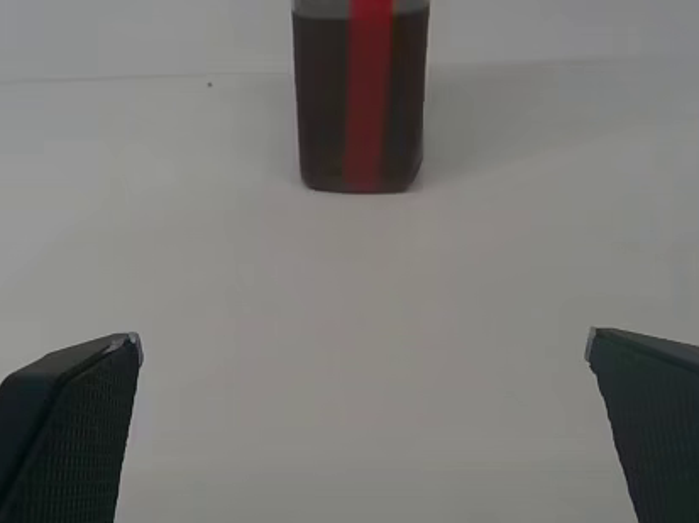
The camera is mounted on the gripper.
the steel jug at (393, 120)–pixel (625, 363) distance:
Can't see any steel jug
dark drink position in the image:
(325, 105)
